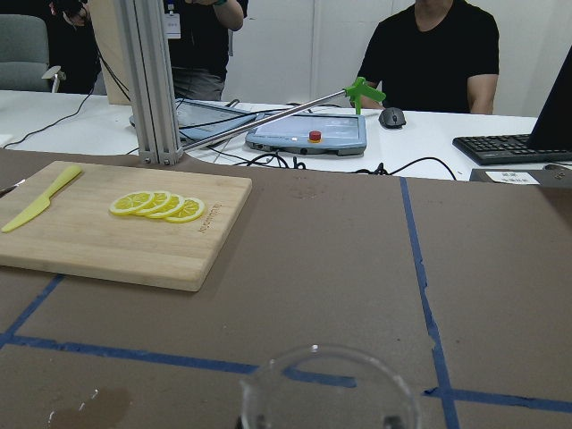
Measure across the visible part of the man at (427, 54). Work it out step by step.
Actual size ≈ 48.0 cm
Opposite edges: (367, 51), (498, 58)
Size in pixels = √((498 - 367)² + (58 - 51)²) = 131 px
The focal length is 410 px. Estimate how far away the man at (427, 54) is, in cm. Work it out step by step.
Depth = focal length × actual size / size in pixels = 410 × 48.0 / 131 = 150.2 cm
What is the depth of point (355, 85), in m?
1.16
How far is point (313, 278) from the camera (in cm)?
46.0
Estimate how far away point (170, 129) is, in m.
0.65
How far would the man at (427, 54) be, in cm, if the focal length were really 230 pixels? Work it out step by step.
Depth = focal length × actual size / size in pixels = 230 × 48.0 / 131 = 84.3 cm
